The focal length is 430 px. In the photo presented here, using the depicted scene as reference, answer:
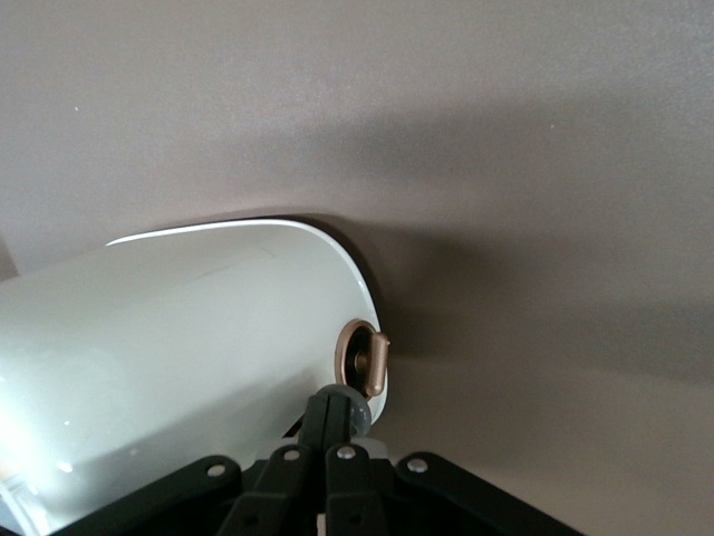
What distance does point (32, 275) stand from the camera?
196 millimetres

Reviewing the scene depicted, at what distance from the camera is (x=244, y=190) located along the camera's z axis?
253 millimetres

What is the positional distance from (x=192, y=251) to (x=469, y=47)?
14.8 centimetres

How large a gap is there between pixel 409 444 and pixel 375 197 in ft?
0.505

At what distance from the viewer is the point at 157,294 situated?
6.00 inches

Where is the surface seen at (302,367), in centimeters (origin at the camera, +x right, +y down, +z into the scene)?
(-2.3, 3.9, 17.0)

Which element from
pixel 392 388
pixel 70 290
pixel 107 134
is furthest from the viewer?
pixel 107 134

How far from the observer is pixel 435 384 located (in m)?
0.241

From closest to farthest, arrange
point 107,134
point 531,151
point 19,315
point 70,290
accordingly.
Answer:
point 19,315 < point 70,290 < point 531,151 < point 107,134

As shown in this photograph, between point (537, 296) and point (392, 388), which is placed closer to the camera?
point (537, 296)

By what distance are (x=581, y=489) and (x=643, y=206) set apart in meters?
0.150

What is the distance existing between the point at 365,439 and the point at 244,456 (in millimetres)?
44

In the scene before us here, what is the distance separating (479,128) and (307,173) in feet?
0.303

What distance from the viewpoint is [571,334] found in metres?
0.198

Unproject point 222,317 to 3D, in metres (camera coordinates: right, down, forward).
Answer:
(-0.050, 0.017, 0.153)

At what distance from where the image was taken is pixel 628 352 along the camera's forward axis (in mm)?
190

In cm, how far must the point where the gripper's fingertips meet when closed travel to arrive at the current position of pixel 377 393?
4.4

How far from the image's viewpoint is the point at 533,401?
0.218 m

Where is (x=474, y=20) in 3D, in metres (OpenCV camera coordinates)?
(0.046, -0.101, 0.173)

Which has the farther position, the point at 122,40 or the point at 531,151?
the point at 122,40

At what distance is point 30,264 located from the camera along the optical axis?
39.4 cm

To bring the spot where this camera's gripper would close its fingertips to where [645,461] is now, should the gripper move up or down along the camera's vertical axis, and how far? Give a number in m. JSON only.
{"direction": "down", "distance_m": 0.039}

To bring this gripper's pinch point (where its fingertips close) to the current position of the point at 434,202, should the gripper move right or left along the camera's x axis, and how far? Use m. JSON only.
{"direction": "right", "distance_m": 0.044}

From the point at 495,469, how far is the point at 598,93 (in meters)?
0.198

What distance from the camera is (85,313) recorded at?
13.9 cm

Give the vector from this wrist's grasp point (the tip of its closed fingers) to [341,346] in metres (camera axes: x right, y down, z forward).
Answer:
(0.001, -0.019, 0.036)

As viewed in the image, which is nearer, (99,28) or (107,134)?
(99,28)
